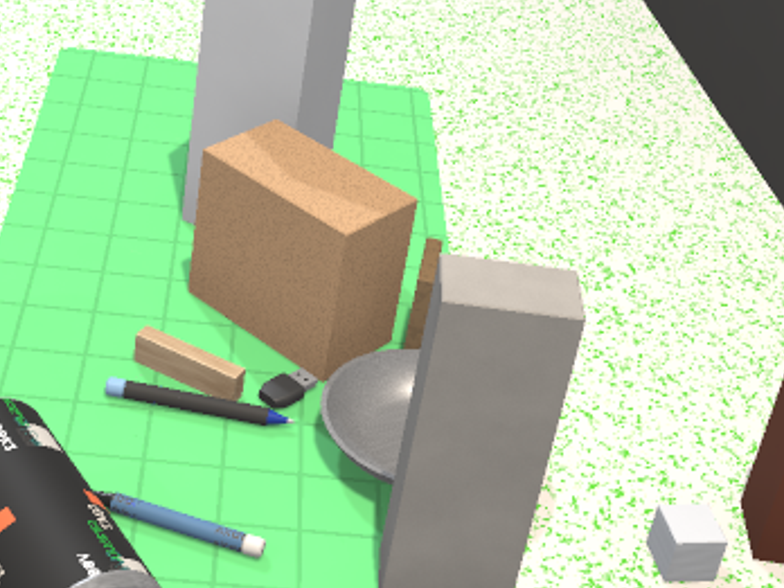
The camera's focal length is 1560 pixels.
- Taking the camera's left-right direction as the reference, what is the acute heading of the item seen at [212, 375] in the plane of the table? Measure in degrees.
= 26
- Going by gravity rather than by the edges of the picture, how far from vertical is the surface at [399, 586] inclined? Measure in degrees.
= 0
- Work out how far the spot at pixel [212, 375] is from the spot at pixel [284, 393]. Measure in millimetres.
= 38
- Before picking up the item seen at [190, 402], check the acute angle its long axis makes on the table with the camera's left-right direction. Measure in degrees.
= 6
